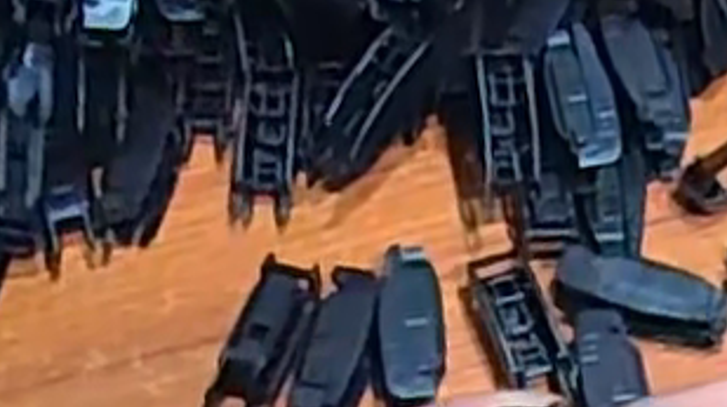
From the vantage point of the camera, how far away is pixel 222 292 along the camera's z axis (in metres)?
0.44

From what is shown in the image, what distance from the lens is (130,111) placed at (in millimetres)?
451

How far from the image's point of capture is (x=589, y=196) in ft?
1.40

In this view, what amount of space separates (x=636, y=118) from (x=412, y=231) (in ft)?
0.24

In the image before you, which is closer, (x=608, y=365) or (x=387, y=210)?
(x=608, y=365)

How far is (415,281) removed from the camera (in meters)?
0.41

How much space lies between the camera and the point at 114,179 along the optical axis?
44.0 centimetres

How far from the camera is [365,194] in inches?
17.80

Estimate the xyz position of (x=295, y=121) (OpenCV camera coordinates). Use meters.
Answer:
(-0.020, -0.025, 0.451)

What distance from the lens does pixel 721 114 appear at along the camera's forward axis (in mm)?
454

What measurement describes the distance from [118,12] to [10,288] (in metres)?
0.09

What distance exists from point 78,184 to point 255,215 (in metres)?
0.05

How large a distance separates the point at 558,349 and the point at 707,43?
11.7cm

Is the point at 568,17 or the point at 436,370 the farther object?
the point at 568,17

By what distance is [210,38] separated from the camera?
46.5cm

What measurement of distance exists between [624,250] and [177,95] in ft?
0.47

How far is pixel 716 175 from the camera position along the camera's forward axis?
0.44m

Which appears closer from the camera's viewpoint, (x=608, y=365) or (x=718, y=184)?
(x=608, y=365)

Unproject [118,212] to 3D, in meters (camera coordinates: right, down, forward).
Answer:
(-0.069, 0.003, 0.436)

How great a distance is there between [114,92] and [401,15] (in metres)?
0.09

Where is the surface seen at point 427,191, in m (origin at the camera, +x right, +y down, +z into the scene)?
(0.019, -0.004, 0.451)
